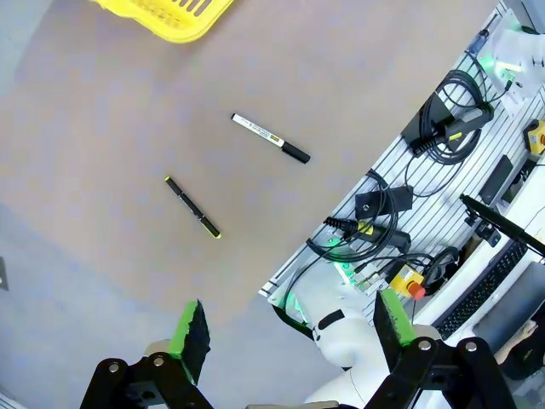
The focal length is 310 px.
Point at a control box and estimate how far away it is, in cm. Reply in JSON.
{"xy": [400, 273], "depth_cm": 75.5}
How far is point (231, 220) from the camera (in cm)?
51.1
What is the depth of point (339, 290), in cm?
65.2
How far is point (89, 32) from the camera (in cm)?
35.2
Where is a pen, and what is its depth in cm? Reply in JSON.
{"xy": [192, 207], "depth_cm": 48.5}
